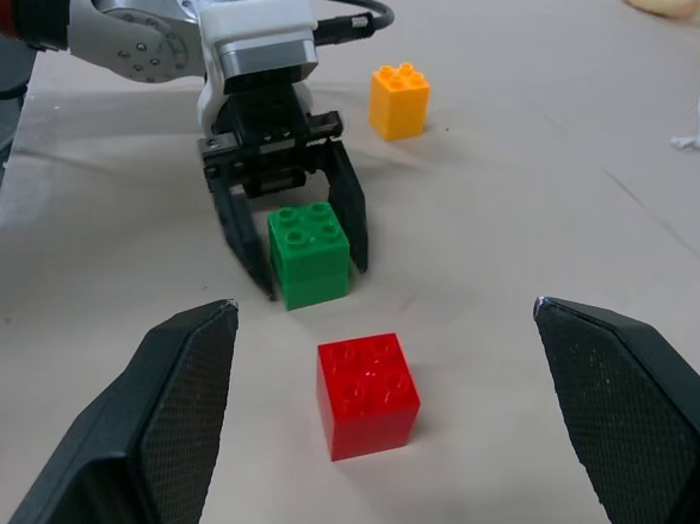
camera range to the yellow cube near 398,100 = 0.32 meters
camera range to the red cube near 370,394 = 0.17 meters
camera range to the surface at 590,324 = 0.08 meters
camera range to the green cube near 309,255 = 0.22 meters
